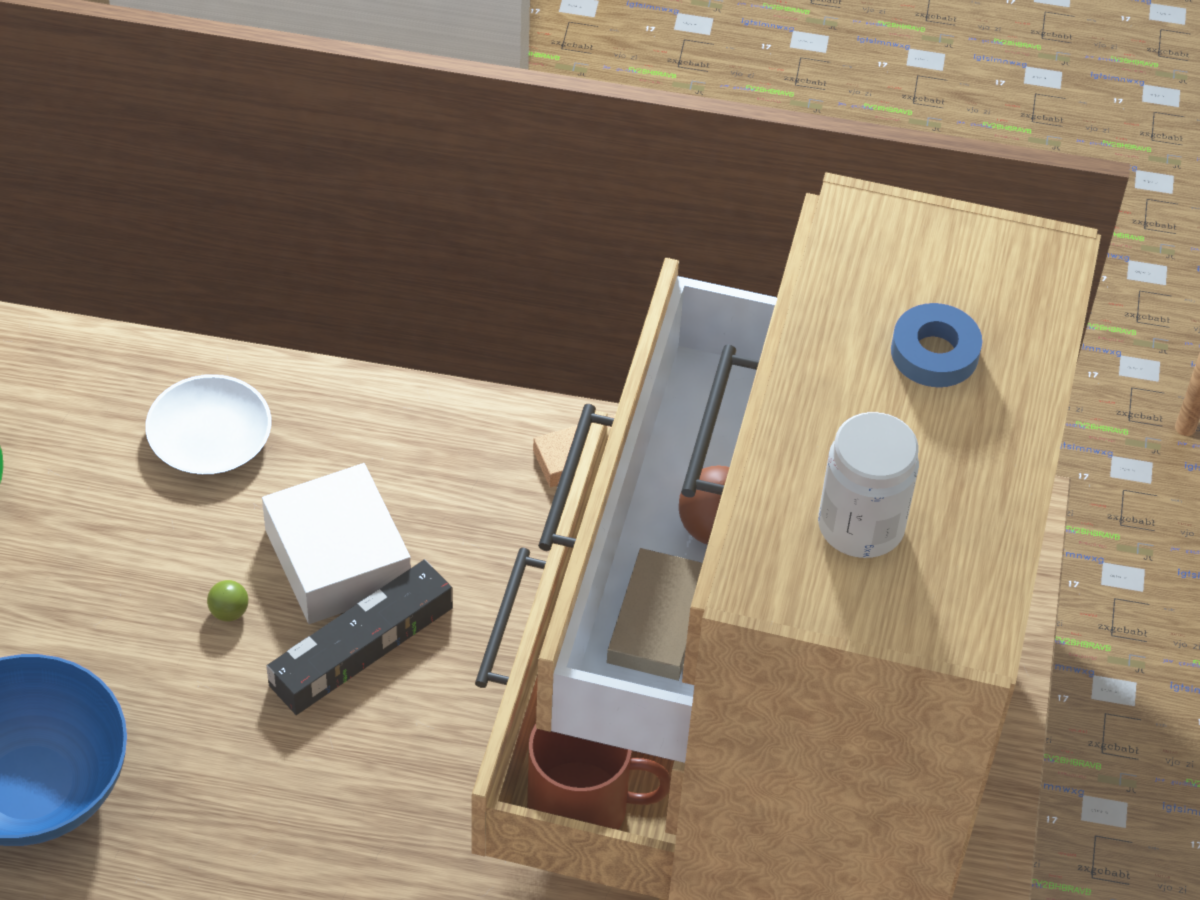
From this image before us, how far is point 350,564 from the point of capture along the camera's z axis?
103.65 inches

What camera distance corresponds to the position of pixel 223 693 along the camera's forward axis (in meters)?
2.606

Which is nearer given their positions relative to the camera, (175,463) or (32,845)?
(32,845)

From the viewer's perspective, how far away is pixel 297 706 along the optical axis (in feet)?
8.476

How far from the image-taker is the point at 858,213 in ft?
7.245

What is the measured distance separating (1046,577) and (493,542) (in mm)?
548

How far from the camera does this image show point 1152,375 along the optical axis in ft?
12.207

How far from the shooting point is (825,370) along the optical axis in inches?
83.08

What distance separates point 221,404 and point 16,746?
0.435 metres

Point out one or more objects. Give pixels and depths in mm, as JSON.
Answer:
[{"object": "box", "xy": [655, 615], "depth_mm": 2219}]

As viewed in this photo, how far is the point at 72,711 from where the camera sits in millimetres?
2559

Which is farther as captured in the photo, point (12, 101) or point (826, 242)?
point (12, 101)

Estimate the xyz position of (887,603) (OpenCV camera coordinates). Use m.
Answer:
(0.207, 0.111, 1.984)

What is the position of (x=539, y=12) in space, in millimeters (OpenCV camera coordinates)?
(-90, -651, 4094)

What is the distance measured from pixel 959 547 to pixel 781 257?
3.406 ft

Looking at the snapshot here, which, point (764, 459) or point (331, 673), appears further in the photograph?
point (331, 673)

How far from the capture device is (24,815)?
2516mm

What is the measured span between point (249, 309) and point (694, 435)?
3.404ft
